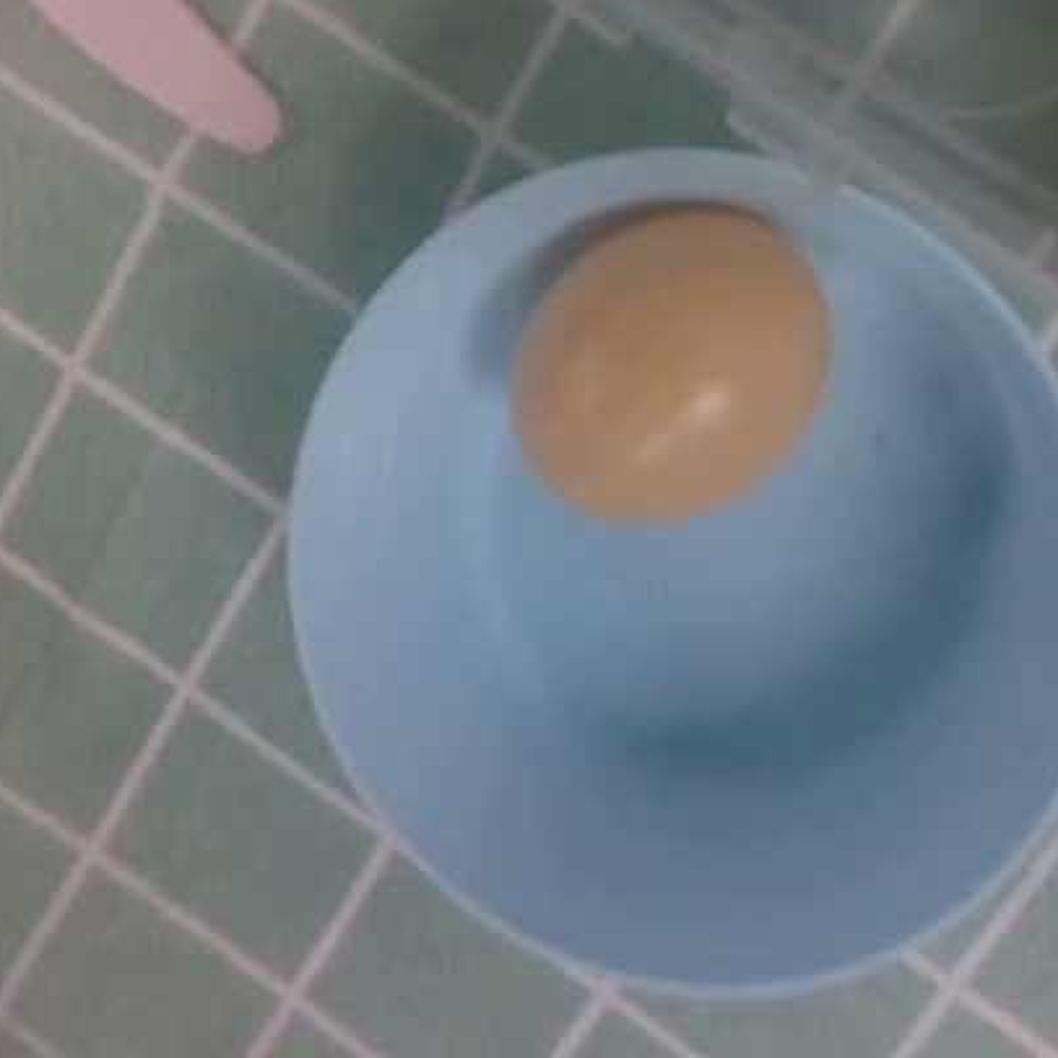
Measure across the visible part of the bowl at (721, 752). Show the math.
Physical span ≈ 12.0 cm
Edge pixels: (703, 154), (703, 991)
Span in pixels = 991 - 154 = 837 px
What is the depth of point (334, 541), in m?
0.243
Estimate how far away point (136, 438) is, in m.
0.293
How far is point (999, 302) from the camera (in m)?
0.210
